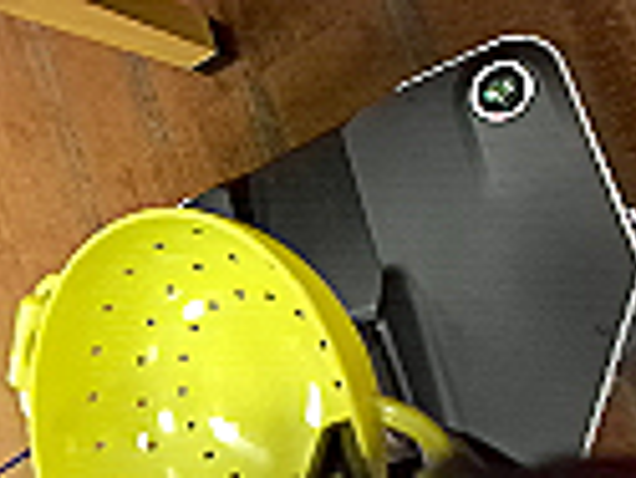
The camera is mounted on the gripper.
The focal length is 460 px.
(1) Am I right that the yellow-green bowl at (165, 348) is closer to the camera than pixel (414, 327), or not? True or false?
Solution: True
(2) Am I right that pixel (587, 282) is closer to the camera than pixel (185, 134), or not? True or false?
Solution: True
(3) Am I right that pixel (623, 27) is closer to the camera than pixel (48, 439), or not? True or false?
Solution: False
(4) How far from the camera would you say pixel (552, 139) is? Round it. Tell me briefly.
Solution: 40 cm.
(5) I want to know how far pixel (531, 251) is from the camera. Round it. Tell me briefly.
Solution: 41 cm, roughly.
